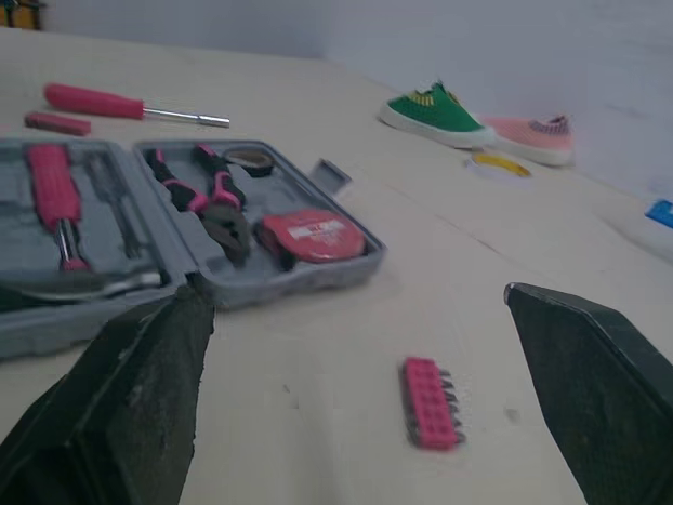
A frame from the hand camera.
**Is point (188, 254) out past 40 centimetres from the camera? Answer yes or no.**
No

**Does point (439, 442) or point (190, 214) sit farther from the camera?**
Point (190, 214)

**Guess how far point (149, 342) is from the lens.**
6.7 centimetres

